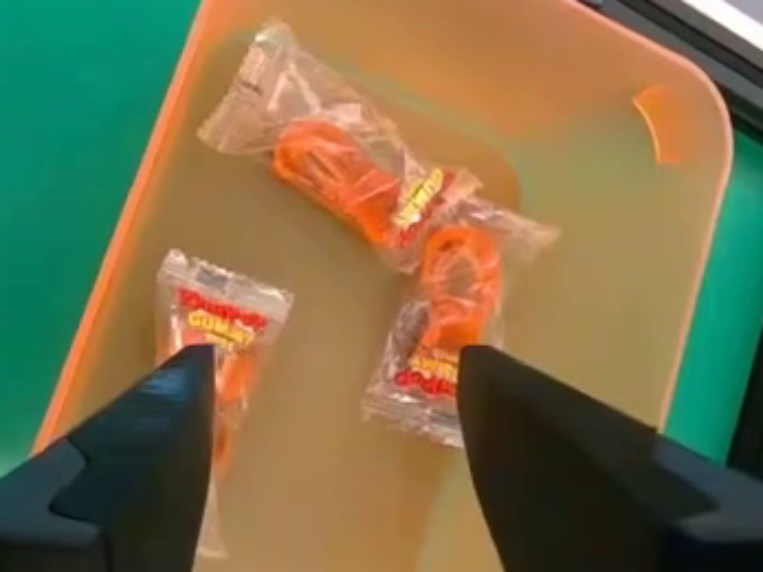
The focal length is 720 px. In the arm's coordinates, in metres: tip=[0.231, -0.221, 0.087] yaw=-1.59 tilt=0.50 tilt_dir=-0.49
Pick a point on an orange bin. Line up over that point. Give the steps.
Orange bin: at (687, 247)
Spot straight below the gripper: (250, 358)
Error right in the picture ≈ 0.096 m
Error up in the picture ≈ 0.028 m
Picture right, in the arm's axes = (cos(yaw), sin(yaw)) = (cos(-1.59), sin(-1.59)) = (-0.019, -1.000)
Picture up, in the arm's axes = (-sin(yaw), cos(yaw)) = (1.000, -0.019)
Move = error right · picture right + error up · picture up = 0.096 · (-0.019, -1.000) + 0.028 · (1.000, -0.019) = (0.026, -0.097) m
New position = tip + move = (0.231, -0.221) + (0.026, -0.097) = (0.257, -0.318) m
Length of the move = √(0.026² + (-0.097)²) = 0.100 m
Lined up already (within 0.02 m)? 0.100 ≥ 0.02, so no
